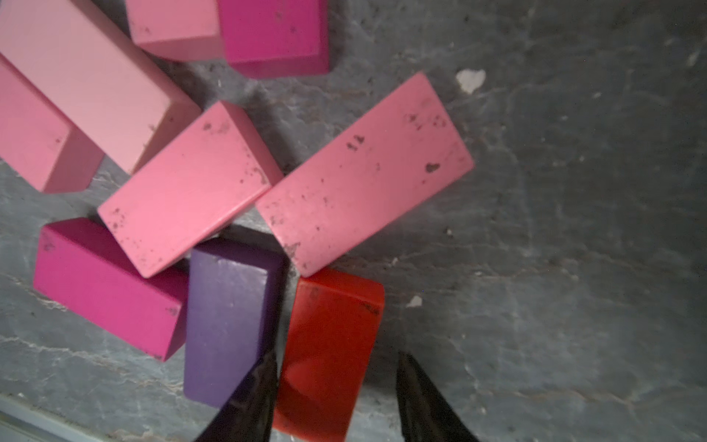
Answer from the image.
How far away from the viewer does the red block seen at x=333, y=336 sit? Answer: Approximately 84 mm
Can you tell how far the purple block seen at x=229, y=325 is from the camera? Answer: Approximately 89 mm
What depth does the camera see the light pink block seen at x=363, y=176 at? Answer: Approximately 73 mm
Can you tell how far the surface at x=71, y=38 is from the camera? Answer: Approximately 76 mm
How far is the grey floor seen at x=573, y=229 away from the red block seen at x=333, y=336? Answer: Approximately 87 mm
Tell me which of the surface at x=354, y=277 and the surface at x=447, y=139 is more distant from the lens. Answer: The surface at x=354, y=277
Please tell me the depth of the grey floor seen at x=573, y=229 as seen from the camera. Answer: Approximately 83 mm
How far does the camera sit from the surface at x=175, y=33? Answer: Approximately 72 mm
